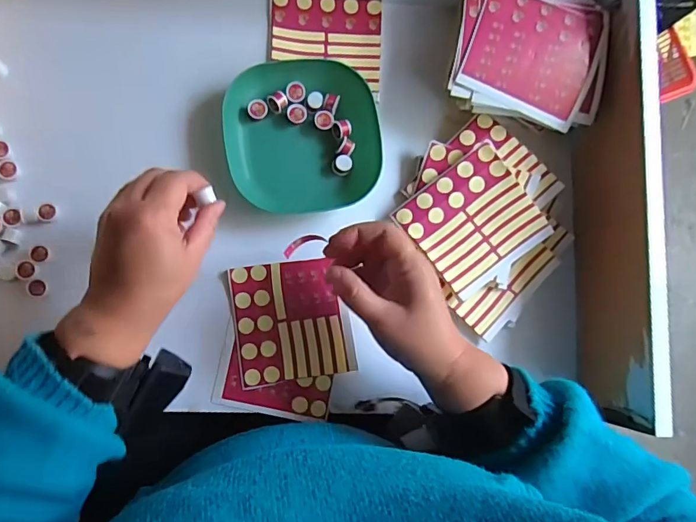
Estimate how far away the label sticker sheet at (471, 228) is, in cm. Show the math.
Endpoints: (427, 258), (522, 184)
Physical size ~ 10.9 cm
Size in the image = sqrt((522 - 427)**2 + (258 - 184)**2) = 120 px
Focal length ~ 450 px
Distance = focal length * physical size / size in the image = 450 * 10.9 / 120 = 40.9 cm
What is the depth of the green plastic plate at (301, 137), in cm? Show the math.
Endpoints: (222, 137), (381, 137)
Physical size ~ 14.5 cm
Size in the image = 381 - 222 = 159 px
Distance = focal length * physical size / size in the image = 450 * 14.5 / 159 = 41.0 cm
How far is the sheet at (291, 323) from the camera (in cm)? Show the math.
Endpoints: (282, 262), (299, 380)
Physical size ~ 10.6 cm
Size in the image = sqrt((299 - 282)**2 + (380 - 262)**2) = 119 px
Distance = focal length * physical size / size in the image = 450 * 10.6 / 119 = 40.1 cm
